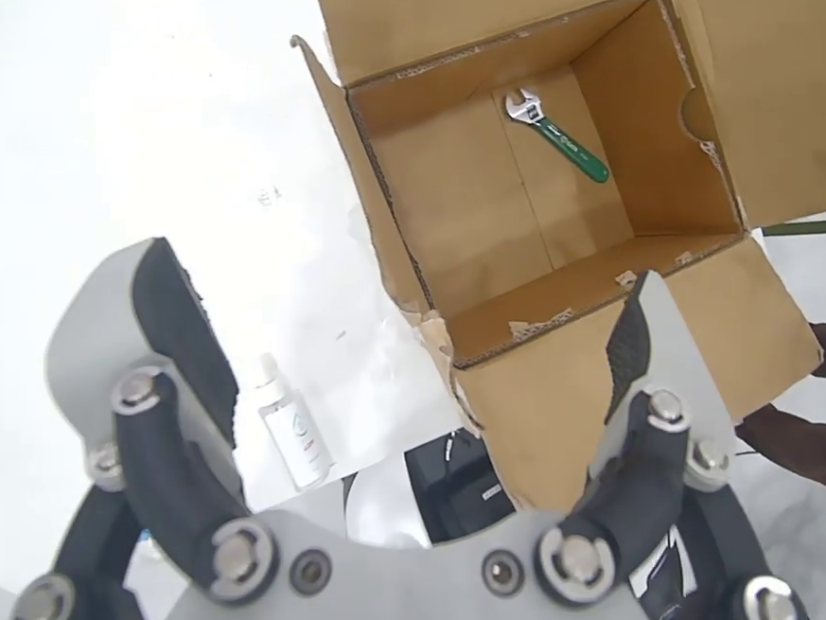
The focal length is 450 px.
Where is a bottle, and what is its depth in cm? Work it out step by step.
Pixel: (290, 422)
Edge pixels: (268, 431), (308, 410)
Apparent size = √((308 - 268)² + (431 - 410)²) = 45 px
Real size ≈ 4.5 cm
Distance from the camera = focal length · real size / apparent size = 450 · 4.5 / 45 = 45.0 cm
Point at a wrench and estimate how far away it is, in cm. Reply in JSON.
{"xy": [554, 133], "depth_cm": 52.1}
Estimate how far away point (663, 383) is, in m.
0.091
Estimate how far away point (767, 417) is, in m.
1.006
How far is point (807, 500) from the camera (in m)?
1.367
